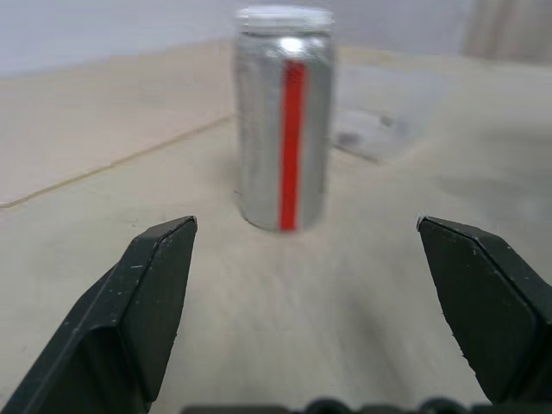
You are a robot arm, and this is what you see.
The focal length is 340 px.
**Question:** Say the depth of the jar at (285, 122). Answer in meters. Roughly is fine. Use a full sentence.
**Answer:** Relative to the camera, the jar at (285, 122) sits at a depth of 0.17 meters.

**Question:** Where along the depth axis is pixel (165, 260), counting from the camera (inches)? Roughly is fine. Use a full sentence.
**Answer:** Looking through the camera, pixel (165, 260) is about 3 inches away.

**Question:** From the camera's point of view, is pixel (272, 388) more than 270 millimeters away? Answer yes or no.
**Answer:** no

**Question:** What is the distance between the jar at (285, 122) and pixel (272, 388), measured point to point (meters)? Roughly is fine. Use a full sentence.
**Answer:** The estimated distance from pixel (272, 388) to the jar at (285, 122) is 0.12 meters.

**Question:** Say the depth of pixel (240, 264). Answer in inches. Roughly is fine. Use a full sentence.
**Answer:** The camera sees pixel (240, 264) at a depth of 7 inches.

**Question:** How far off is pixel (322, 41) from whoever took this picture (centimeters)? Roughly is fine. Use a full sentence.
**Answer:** The distance from the camera to pixel (322, 41) is 16 centimeters.

